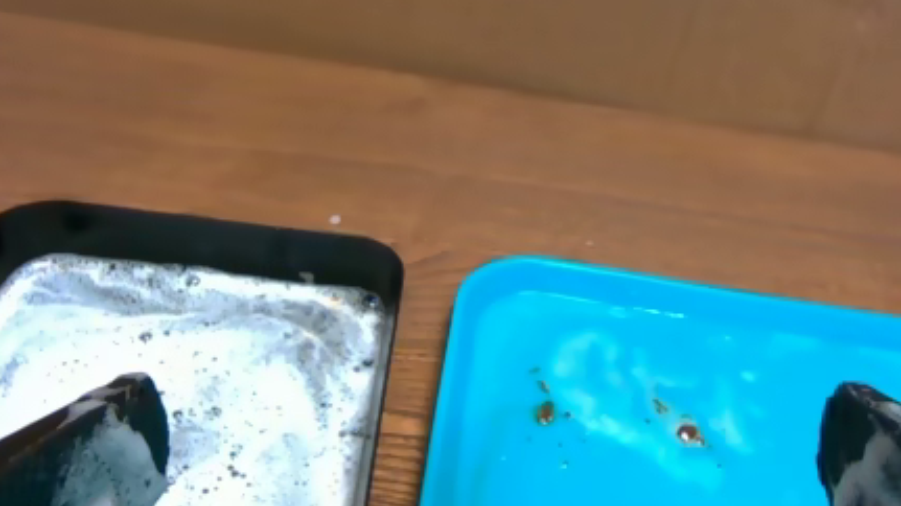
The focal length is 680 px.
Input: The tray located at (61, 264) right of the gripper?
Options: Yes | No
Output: No
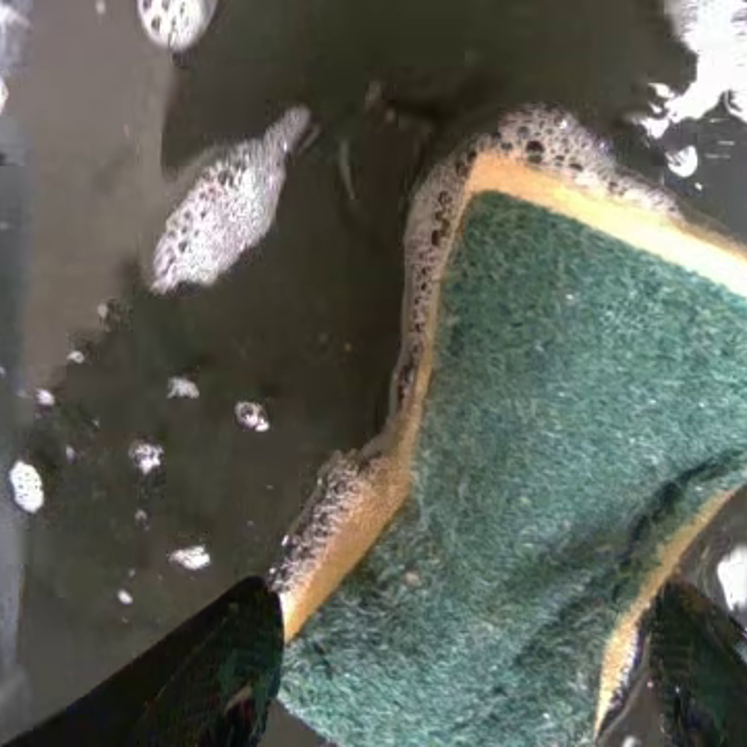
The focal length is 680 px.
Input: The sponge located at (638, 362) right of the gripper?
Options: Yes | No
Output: Yes
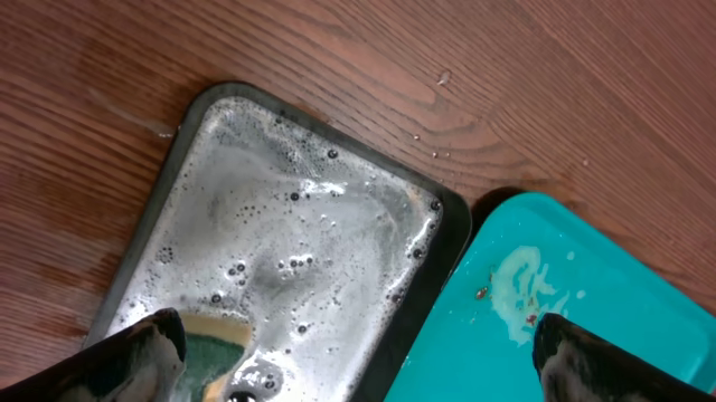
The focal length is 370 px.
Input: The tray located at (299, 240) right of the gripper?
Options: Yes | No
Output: No
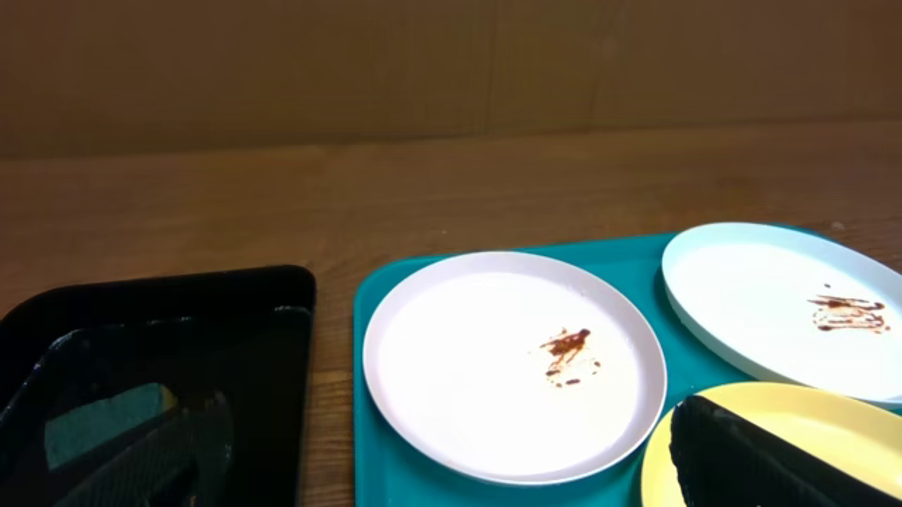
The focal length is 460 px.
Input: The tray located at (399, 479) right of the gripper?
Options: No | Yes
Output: No
